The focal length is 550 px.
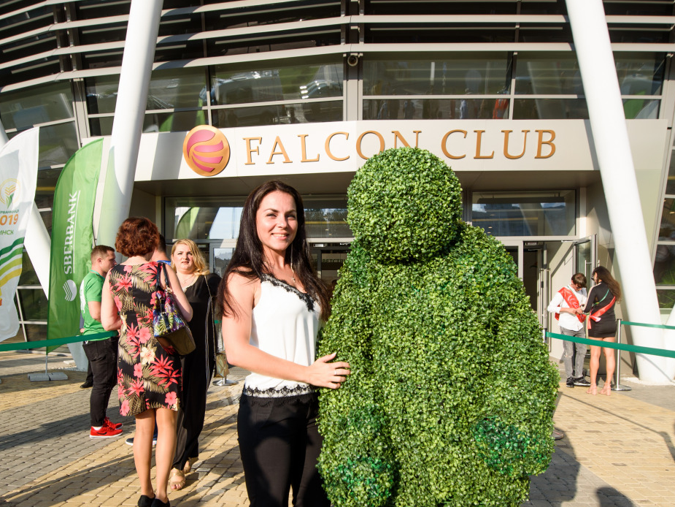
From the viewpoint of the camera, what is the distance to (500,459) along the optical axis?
1741 millimetres

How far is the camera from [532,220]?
38.2 ft

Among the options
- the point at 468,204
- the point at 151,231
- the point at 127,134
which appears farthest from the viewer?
the point at 468,204

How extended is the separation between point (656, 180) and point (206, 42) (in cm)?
861

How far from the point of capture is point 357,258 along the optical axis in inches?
80.8

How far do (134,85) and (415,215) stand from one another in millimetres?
8855

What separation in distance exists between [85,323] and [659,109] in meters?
10.3

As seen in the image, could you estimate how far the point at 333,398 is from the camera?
1914mm

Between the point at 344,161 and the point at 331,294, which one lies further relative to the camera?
the point at 344,161

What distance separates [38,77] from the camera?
11.8 meters

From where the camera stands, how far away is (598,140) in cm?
869

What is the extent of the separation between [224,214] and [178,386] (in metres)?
8.96

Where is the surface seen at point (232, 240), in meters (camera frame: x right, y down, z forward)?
(-2.31, -0.24, 11.94)

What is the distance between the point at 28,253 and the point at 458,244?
10.7 metres

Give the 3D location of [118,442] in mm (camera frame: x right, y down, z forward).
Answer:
(-2143, 1851, 5119)

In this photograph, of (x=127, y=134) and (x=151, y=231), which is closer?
(x=151, y=231)

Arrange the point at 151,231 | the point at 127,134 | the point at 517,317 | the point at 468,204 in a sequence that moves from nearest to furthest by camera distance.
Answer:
the point at 517,317 < the point at 151,231 < the point at 127,134 < the point at 468,204

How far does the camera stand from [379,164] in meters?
1.97

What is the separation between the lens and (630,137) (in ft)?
32.4

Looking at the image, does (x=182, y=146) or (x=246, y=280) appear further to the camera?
(x=182, y=146)

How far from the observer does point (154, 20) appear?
9.44 meters

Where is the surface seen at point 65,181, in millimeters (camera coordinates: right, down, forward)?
(-4195, -1077, 8418)

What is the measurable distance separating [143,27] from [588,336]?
8.59 m
